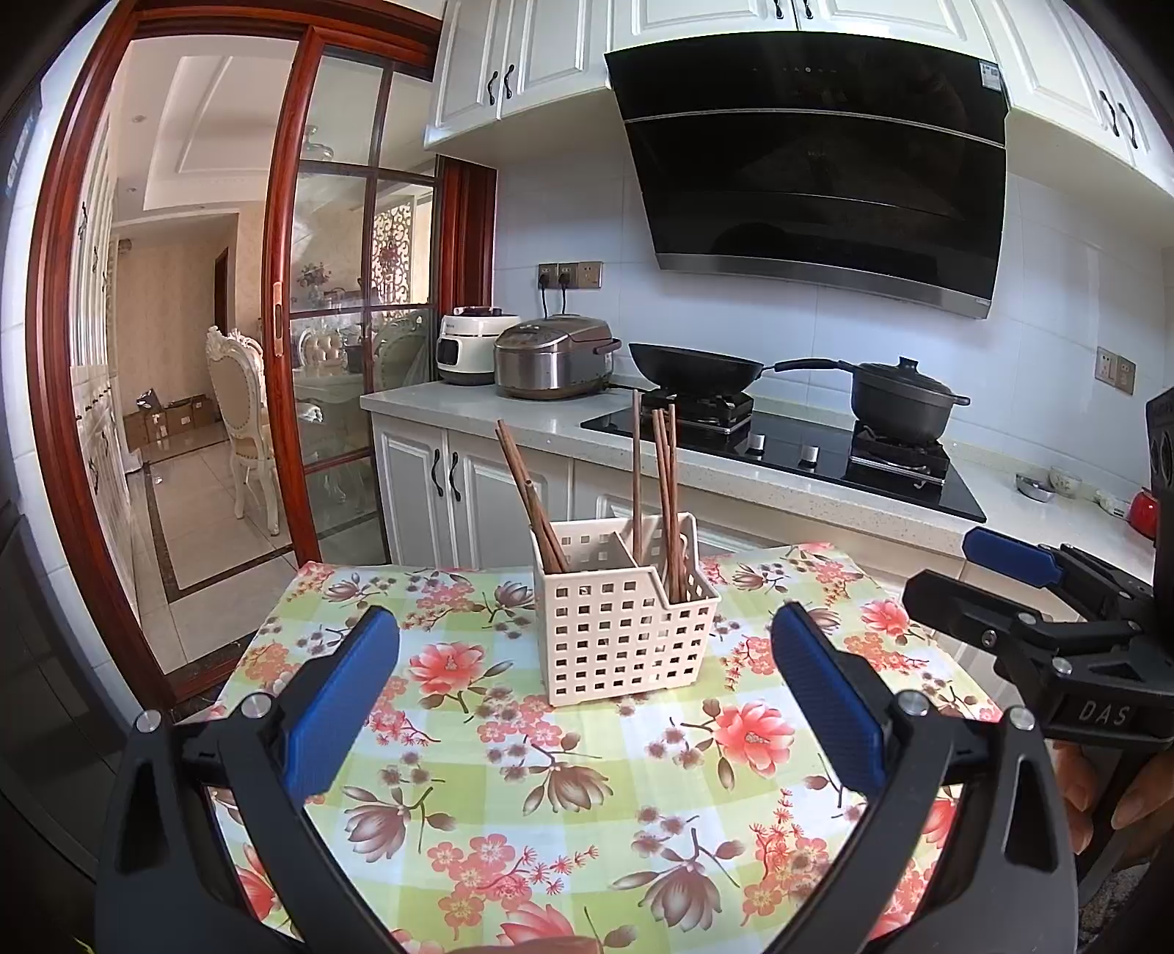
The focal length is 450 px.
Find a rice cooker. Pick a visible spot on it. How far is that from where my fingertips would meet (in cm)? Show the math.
Where the fingertips would meet: at (584, 601), depth ≈ 13.1 cm
Rice cooker: at (555, 360), depth ≈ 111.7 cm
Forward = object depth - fingertip depth = 111.7 - 13.1 = 98.6 cm
Right of the fingertips ≈ -7.6 cm
Down from the fingertips ≈ -34.3 cm
Total distance = √(forward² + right² + down²) = √(98.6² + (-7.6)² + (-34.3)²) = 104.7 cm
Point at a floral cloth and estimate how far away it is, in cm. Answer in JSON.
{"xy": [514, 808], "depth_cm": 26.6}
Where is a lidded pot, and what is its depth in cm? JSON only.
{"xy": [907, 401], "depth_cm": 66.2}
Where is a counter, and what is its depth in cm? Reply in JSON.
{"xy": [808, 500], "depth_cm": 62.4}
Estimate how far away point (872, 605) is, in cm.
49.9
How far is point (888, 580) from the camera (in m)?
0.594
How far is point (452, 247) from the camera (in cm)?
147.5
